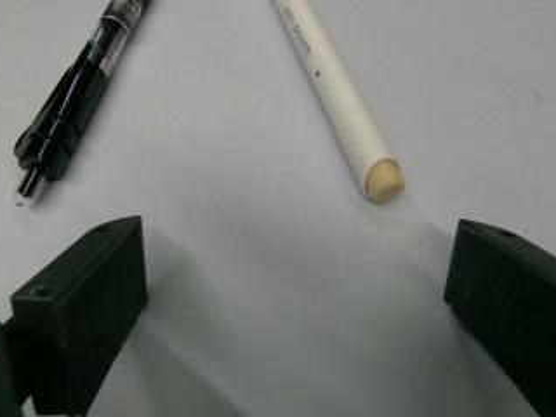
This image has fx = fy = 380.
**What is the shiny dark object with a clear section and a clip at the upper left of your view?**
A black click pen

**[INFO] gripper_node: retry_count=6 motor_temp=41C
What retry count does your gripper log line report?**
6

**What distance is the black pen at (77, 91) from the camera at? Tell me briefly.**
Roughly 12.1 cm.

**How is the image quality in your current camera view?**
The picture is somewhat grainy and soft, with dim, fairly even lighting and faint shadows.

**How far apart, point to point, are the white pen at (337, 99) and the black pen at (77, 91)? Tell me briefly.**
8.6 cm or so.

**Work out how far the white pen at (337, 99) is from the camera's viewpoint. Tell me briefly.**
The white pen at (337, 99) sits about 12.3 cm away.

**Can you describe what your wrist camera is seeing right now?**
I see a pale, plain surface with two slender objects lying near the top of the view: a dark one on the left and a cream-coloured one nearer the middle. Two dark gripper fingers reach in from the lower left and right, with nothing held between them.

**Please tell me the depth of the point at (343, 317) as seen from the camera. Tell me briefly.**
Its depth is about 10.1 cm.

